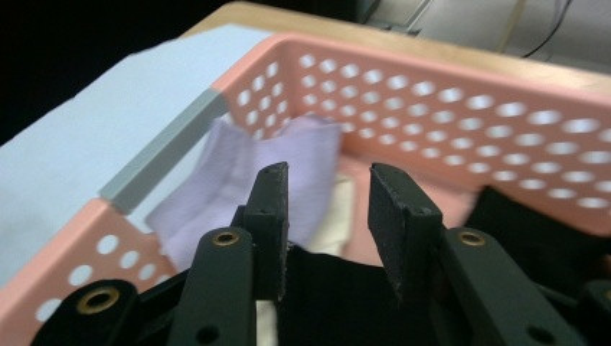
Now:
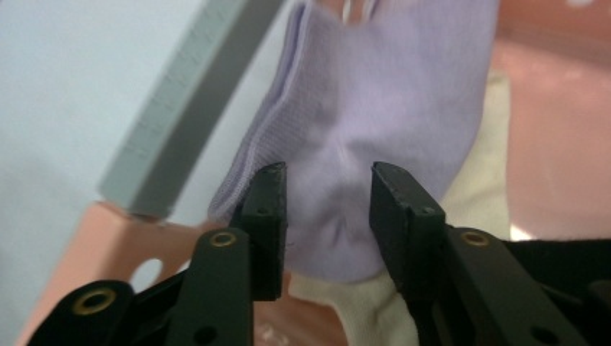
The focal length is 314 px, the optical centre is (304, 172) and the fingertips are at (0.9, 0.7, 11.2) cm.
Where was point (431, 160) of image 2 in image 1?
[301, 219]
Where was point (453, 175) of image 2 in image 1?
[313, 229]
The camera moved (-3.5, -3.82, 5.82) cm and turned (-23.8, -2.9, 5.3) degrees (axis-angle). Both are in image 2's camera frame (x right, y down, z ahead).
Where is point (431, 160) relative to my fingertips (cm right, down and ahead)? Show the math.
Match in image 1: (301, 219)
Lens distortion: small
Without the rotation = (301, 219) rotated by (23.8, 2.9, -5.3) degrees = (315, 86)
Disparity in x = 315 − 431 = -116 px
Pixels from centre = 315 − 304 = 11 px
Depth = (focal length × move right − pixels from centre × move ahead) / disparity = (314 × (-3.5) − 11 × 5.82) / (-116) = (-1099 − 64.02) / (-116) = -1163.02 / (-116) = 10.0 cm
Right of the camera = (x − centre x) × depth / focal length = (431 − 304) × 10.0 / 314 = 4.0 cm
Down from the camera = (y − centre y) × depth / focal length = (160 − 172) × 10.0 / 314 = -0.4 cm
Offset = (right, down, depth) − fingertips = (4.0, -0.4, 10.0) − (0.9, 0.7, 11.2) = (3.1, -1.1, -1.2) cm
Is that point where the fingertips would close? maybe
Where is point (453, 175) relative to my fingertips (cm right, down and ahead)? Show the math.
Match in image 1: (313, 229)
Lens distortion: small
Without the rotation = (313, 229) rotated by (23.8, 2.9, -5.3) degrees = (329, 95)
Disparity in x = 329 − 453 = -124 px
Pixels from centre = 329 − 304 = 25 px
Depth = (focal length × move right − pixels from centre × move ahead) / disparity = (314 × (-3.5) − 25 × 5.82) / (-124) = (-1099 − 145.5) / (-124) = -1244.5 / (-124) = 10.0 cm
Right of the camera = (x − centre x) × depth / focal length = (453 − 304) × 10.0 / 314 = 4.7 cm
Down from the camera = (y − centre y) × depth / focal length = (175 − 172) × 10.0 / 314 = 0.1 cm
Offset = (right, down, depth) − fingertips = (4.7, 0.1, 10.0) − (0.9, 0.7, 11.2) = (3.8, -0.6, -1.2) cm
Is that point where the fingertips would close? maybe
